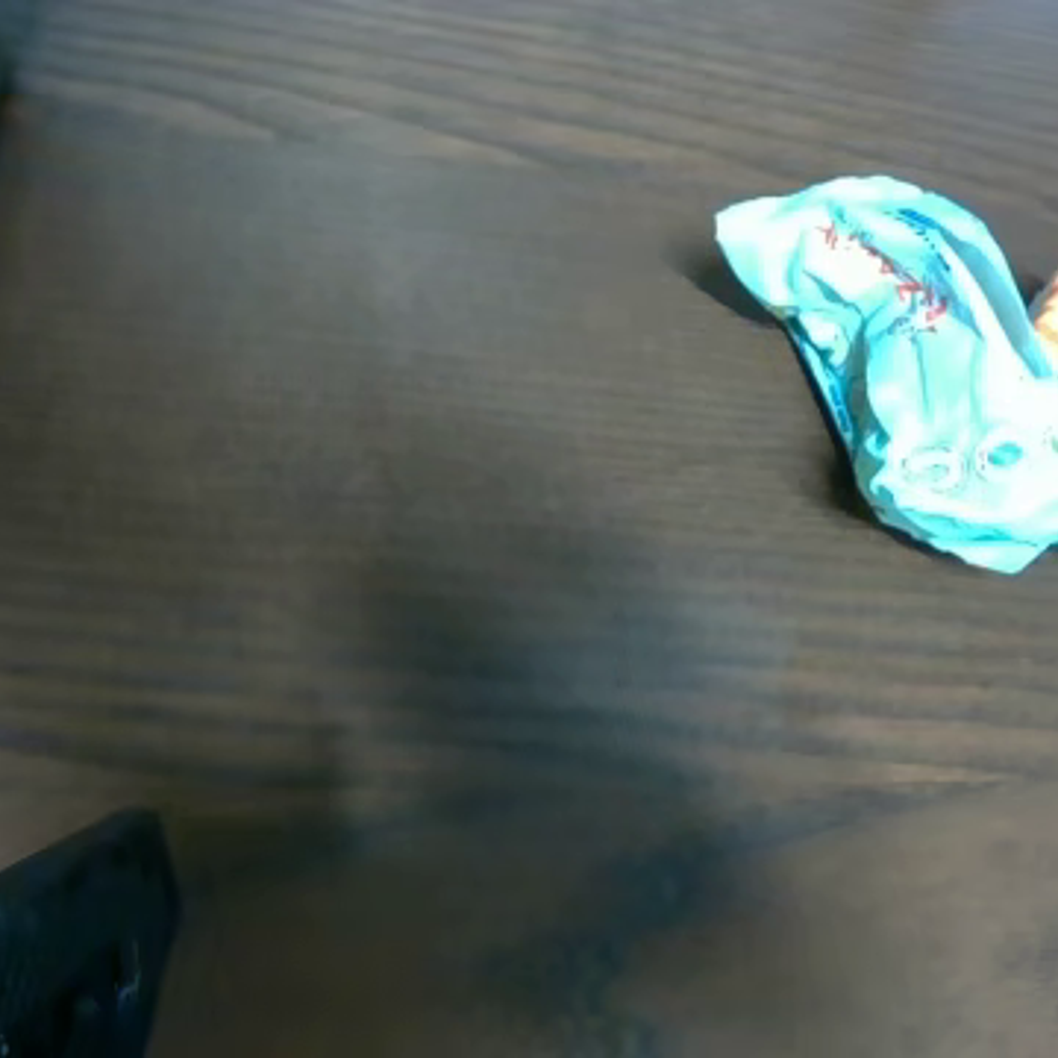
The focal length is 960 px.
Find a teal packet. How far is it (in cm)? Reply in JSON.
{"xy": [862, 254], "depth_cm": 22.6}
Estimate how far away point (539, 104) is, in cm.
28.5
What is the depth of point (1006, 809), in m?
0.20
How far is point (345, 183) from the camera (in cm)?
25.4
